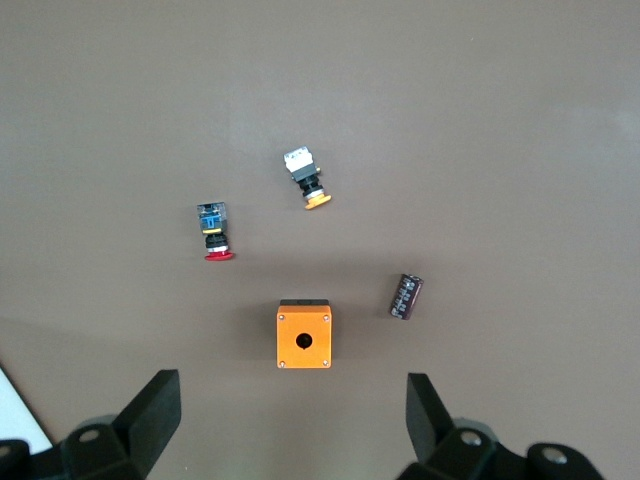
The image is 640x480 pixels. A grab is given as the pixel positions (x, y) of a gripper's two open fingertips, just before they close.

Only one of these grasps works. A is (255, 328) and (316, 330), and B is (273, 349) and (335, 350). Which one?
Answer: B

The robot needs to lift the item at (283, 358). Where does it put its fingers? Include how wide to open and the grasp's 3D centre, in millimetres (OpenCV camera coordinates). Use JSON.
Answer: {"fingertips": [[272, 331], [336, 331]], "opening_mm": 90, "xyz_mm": [-25, 126, 542]}

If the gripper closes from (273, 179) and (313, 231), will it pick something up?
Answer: No

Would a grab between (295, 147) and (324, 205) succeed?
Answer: Yes

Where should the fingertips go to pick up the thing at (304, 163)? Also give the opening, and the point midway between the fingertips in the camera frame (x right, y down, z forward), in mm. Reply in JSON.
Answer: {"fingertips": [[289, 186], [326, 168]], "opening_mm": 57, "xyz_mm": [-19, -89, 534]}

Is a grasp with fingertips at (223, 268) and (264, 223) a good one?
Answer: No

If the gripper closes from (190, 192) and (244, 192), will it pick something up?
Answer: No

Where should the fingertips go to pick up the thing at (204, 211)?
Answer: [[199, 232], [234, 228]]

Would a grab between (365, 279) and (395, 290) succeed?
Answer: No

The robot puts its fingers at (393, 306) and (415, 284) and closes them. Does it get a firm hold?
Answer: No

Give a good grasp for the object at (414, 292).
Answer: [[389, 289], [419, 299]]

